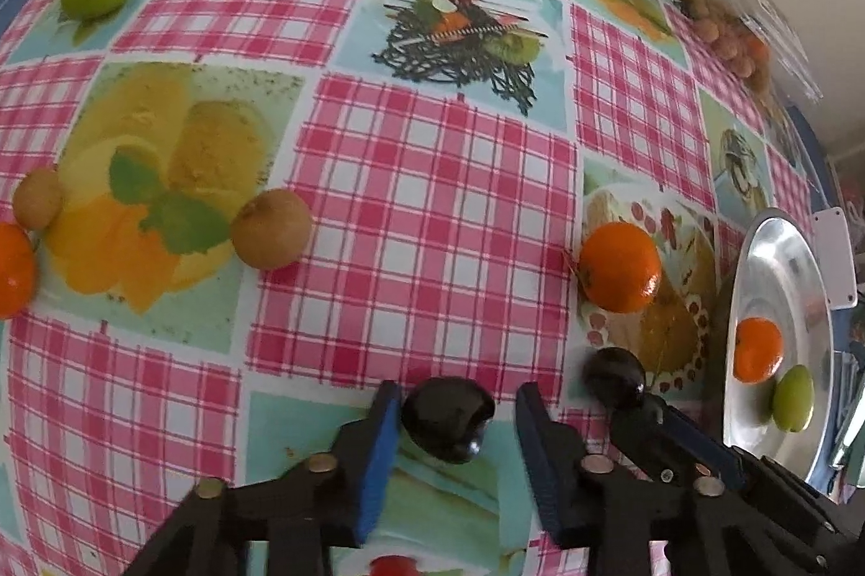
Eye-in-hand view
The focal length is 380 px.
distance from camera to the brown round kiwi-like fruit:
4.1 inches.
the pink-checked picture tablecloth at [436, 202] or the lone dark heart-shaped cherry nearer camera:
The lone dark heart-shaped cherry.
the lone dark heart-shaped cherry span across:
1.1 inches.
